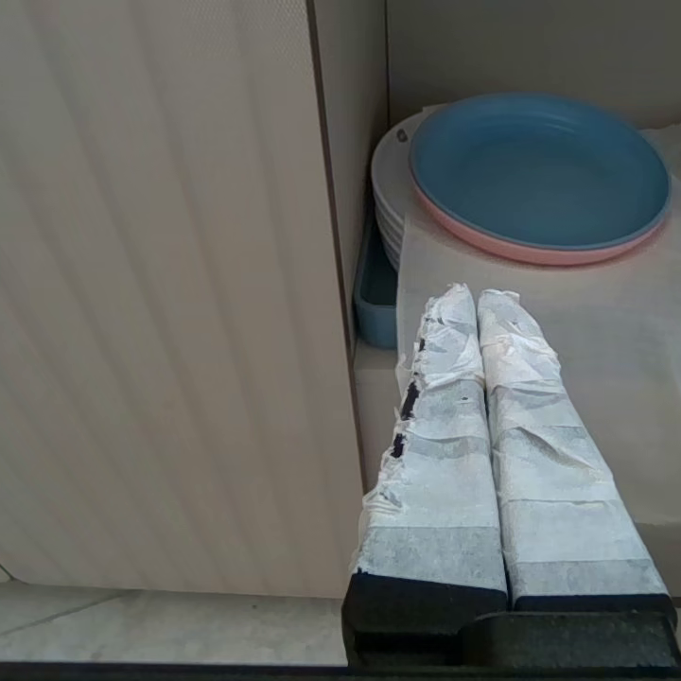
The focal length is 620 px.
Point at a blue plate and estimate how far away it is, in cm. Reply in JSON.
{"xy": [533, 166], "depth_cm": 48.1}
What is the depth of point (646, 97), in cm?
62.5
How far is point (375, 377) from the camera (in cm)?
42.4
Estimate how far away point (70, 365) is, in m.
0.40
